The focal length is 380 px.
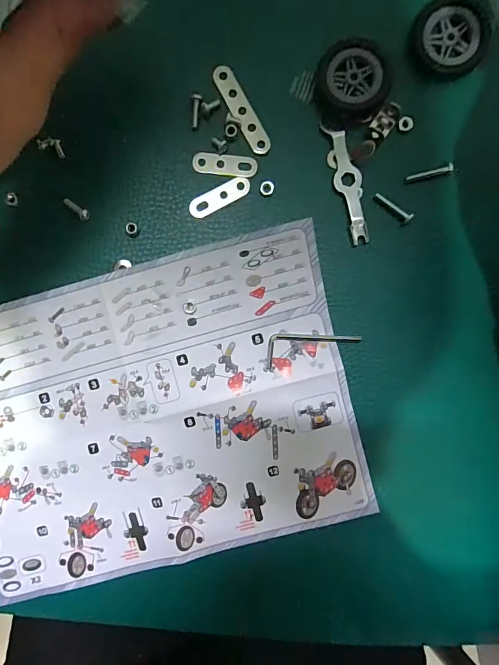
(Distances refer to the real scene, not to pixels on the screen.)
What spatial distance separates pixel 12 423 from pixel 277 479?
0.155 m

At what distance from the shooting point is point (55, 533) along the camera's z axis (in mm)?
204

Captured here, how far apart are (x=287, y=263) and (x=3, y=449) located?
0.191 m

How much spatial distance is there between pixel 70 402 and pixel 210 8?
0.218m

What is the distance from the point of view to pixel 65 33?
148 millimetres

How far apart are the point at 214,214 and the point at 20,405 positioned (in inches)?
6.03

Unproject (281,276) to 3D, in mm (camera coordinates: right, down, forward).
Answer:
(16, -29, 208)

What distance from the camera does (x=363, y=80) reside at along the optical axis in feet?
0.681

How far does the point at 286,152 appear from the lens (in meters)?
0.211

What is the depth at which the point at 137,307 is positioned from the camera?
0.207m

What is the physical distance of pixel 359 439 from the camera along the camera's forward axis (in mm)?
216

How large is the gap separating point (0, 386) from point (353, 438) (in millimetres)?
201

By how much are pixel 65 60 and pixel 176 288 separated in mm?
105

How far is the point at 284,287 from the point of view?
0.209 m

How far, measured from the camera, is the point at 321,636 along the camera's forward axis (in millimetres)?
256

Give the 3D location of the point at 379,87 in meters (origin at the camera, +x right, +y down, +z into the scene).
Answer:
(0.063, -0.121, 0.208)

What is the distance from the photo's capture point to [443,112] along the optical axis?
0.216 m

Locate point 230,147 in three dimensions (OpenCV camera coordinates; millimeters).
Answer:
(-11, -97, 209)
